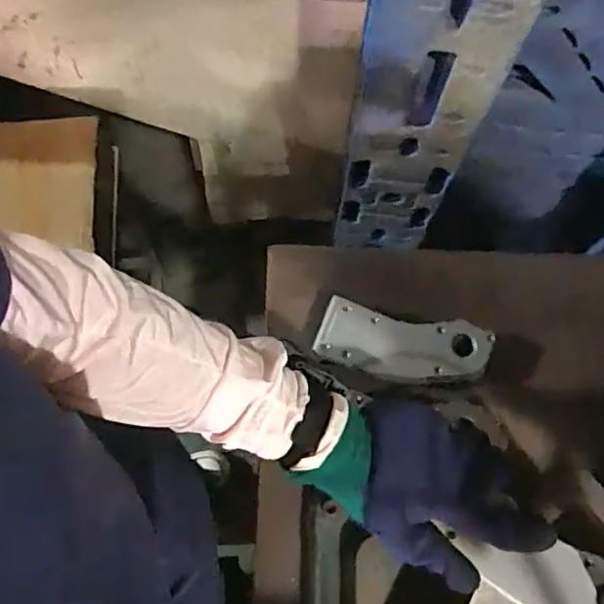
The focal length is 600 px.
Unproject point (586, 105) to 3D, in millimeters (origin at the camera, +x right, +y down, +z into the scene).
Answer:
(387, -268, 814)

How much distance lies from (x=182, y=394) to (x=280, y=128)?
743 millimetres

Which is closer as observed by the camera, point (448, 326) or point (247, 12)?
point (448, 326)

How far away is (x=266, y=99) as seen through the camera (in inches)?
37.55

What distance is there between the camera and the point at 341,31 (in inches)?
32.30

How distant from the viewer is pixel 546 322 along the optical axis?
2.181ft

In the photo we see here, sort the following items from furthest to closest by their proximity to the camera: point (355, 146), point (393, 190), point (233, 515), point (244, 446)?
point (233, 515)
point (393, 190)
point (355, 146)
point (244, 446)

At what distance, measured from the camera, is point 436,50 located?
58.5 centimetres

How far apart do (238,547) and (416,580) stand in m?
0.82

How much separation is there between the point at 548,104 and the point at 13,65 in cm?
76.7

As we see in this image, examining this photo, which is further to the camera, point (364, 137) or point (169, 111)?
point (169, 111)

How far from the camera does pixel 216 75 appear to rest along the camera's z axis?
90.1 centimetres

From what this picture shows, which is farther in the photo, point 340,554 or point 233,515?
point 233,515

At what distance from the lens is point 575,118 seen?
33.08 inches

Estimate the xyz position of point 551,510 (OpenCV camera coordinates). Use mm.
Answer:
(185, 155, 444)

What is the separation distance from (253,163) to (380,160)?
0.39 m

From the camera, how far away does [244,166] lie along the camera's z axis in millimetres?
1119

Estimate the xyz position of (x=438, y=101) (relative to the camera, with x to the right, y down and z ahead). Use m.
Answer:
(0.148, -0.218, 0.652)

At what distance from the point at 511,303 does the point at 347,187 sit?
29.8cm

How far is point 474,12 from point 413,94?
0.399 ft

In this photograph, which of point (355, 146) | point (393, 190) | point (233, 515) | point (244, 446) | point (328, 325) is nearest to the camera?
point (244, 446)

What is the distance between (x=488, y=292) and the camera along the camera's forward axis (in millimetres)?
675

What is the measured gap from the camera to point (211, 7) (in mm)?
766
